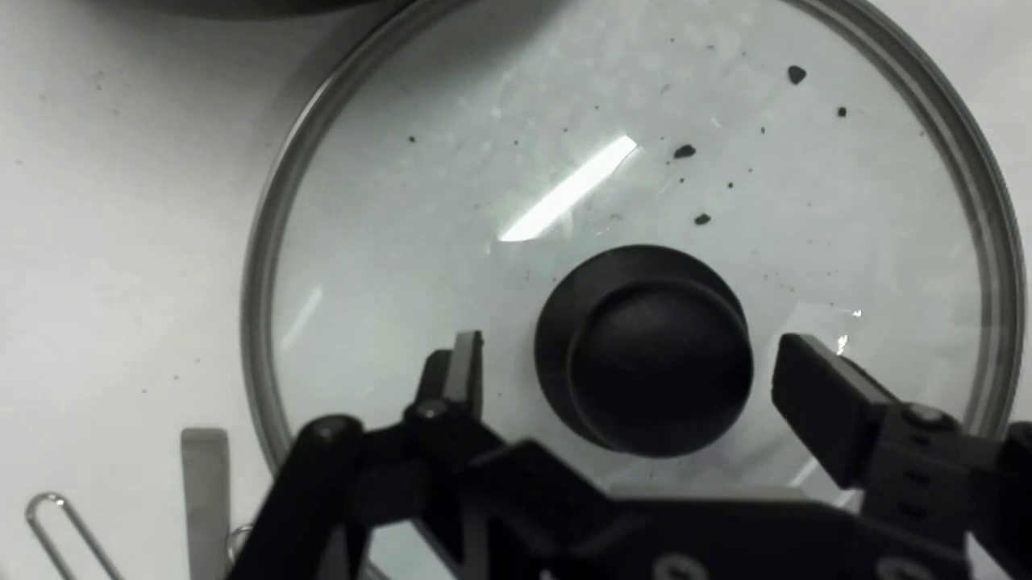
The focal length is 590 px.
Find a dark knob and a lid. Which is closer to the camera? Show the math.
Dark knob: pixel (642, 353), depth ≈ 16.1 cm
Lid: pixel (535, 134), depth ≈ 20.0 cm
Comparison: 16.1 < 20.0
Answer: dark knob
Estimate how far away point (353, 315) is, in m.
0.208
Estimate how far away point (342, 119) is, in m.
0.200
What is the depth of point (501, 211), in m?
0.203
